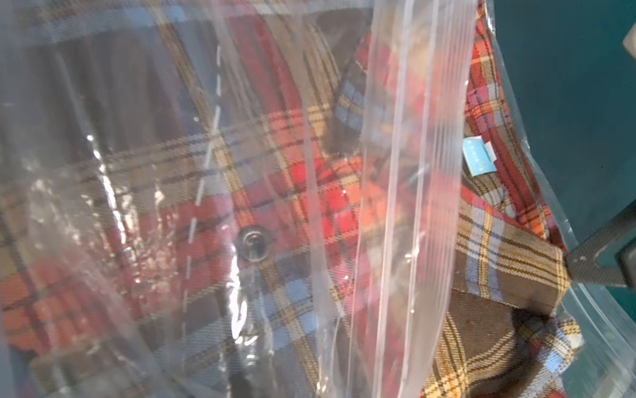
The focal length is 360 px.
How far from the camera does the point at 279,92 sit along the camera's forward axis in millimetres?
148

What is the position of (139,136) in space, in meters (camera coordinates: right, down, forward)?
(-0.054, -0.018, 0.127)

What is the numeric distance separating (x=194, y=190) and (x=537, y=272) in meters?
0.158

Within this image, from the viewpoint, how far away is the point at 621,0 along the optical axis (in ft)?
0.894

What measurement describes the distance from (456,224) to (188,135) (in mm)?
110

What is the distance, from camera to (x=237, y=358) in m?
0.123

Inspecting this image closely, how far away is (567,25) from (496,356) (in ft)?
0.765

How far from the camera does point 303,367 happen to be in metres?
0.124

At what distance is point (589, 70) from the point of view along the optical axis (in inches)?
9.70

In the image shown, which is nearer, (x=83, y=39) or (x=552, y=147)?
(x=83, y=39)

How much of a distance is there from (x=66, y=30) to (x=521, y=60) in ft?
0.775

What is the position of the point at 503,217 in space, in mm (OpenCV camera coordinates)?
(95, 9, 170)

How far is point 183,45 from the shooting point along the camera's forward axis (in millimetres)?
138

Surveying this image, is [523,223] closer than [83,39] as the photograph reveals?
No

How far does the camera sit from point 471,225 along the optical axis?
164 mm

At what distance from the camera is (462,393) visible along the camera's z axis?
0.520 ft

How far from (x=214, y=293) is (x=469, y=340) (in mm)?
121

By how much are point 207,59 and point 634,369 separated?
31.2 cm

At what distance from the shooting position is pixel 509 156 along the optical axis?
0.206 meters

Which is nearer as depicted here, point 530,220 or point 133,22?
point 133,22

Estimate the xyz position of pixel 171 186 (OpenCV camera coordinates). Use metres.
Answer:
(-0.045, -0.003, 0.127)
